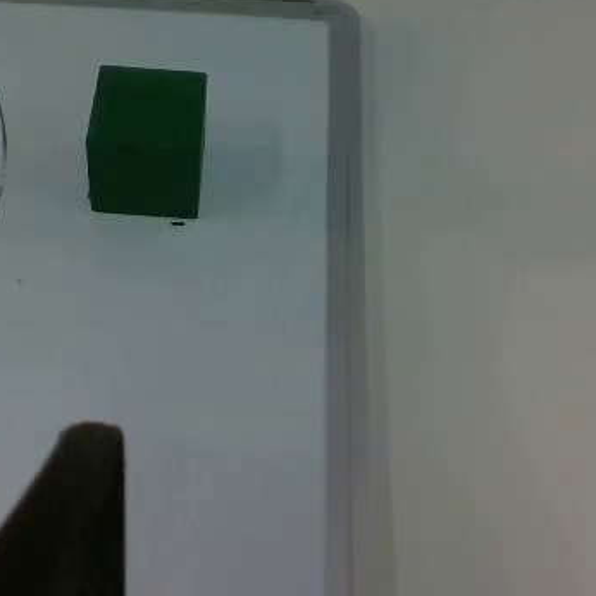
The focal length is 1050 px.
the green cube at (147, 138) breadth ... 51 mm
